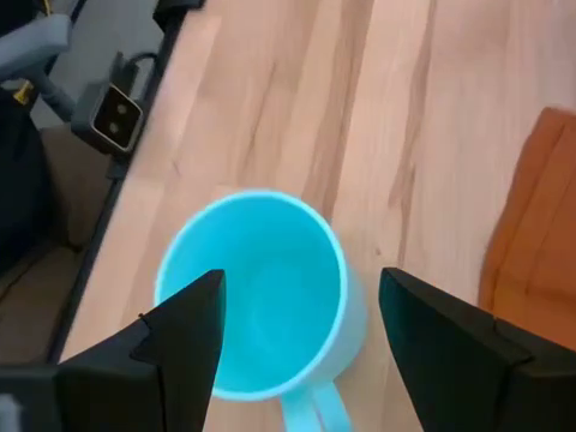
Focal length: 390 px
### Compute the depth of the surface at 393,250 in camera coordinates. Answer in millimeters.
232

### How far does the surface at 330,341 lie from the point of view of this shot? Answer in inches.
5.6

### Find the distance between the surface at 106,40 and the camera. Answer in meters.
1.802

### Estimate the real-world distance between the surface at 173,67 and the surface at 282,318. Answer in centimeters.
25.7

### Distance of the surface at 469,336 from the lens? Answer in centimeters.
6.7

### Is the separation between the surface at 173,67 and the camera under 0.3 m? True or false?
false

